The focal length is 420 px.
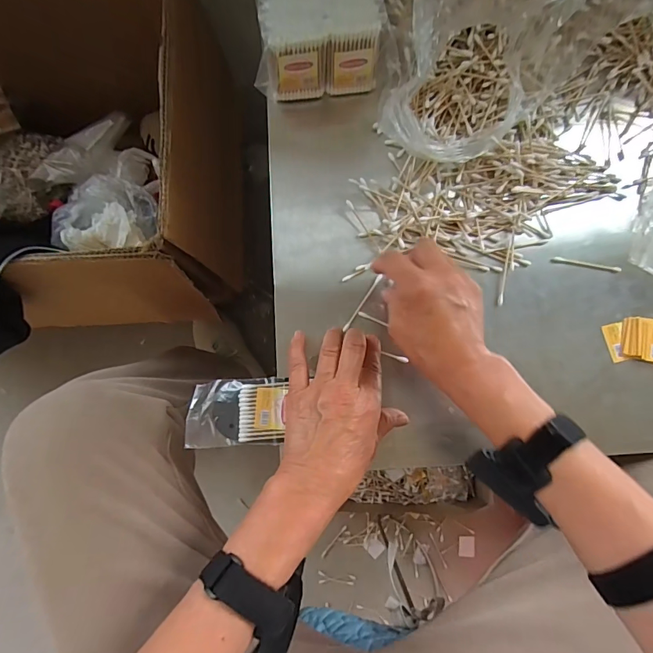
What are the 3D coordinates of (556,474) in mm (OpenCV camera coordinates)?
(152, 98, 277)

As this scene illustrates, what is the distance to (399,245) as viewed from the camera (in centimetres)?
42.9

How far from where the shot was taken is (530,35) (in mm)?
434

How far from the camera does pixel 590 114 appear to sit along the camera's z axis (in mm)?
463

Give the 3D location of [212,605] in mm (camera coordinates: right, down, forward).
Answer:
(-73, 179, 270)

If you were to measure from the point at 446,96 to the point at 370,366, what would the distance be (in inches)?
11.69

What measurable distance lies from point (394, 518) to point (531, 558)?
0.46 meters

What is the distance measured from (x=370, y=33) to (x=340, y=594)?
0.90 m

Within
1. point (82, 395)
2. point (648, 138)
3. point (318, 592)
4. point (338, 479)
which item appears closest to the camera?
point (338, 479)

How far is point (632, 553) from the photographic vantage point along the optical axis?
246mm

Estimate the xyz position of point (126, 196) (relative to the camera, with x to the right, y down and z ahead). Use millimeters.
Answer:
(-292, -190, 614)

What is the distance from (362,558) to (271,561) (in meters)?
0.63

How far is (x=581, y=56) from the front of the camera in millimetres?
464

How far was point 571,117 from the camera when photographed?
1.515ft

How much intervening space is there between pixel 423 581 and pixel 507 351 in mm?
619

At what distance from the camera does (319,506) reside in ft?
1.04

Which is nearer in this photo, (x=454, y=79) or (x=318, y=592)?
(x=454, y=79)

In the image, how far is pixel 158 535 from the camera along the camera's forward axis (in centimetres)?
36.4

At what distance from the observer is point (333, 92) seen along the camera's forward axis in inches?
18.15

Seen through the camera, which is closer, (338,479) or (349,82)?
(338,479)

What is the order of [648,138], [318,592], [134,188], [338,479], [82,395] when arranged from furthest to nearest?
1. [318,592]
2. [134,188]
3. [648,138]
4. [82,395]
5. [338,479]

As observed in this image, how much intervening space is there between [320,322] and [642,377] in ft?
1.10
